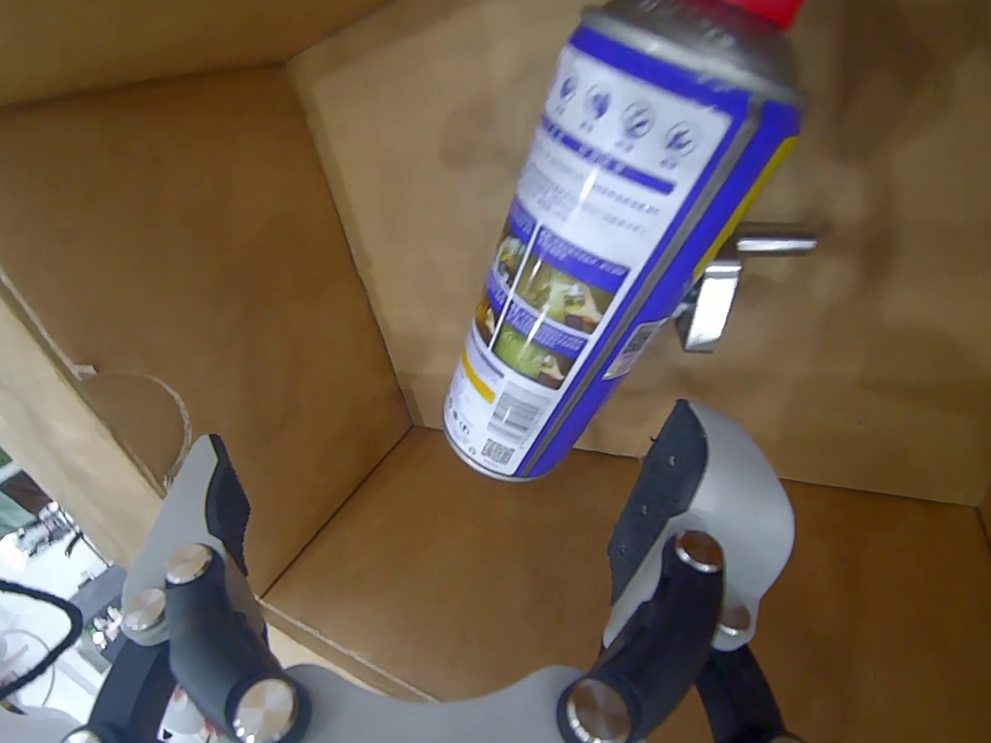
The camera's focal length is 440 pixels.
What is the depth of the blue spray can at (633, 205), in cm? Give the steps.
Real size ≈ 6.0 cm
Endpoints: (522, 169), (728, 237)
Size in the image = √((728 − 522)² + (237 − 169)²) = 217 px
Distance = focal length × real size ÷ size in the image = 440 × 6.0 ÷ 217 = 12.2 cm
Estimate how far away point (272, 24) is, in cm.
14.4
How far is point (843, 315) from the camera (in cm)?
14.6
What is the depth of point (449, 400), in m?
0.20
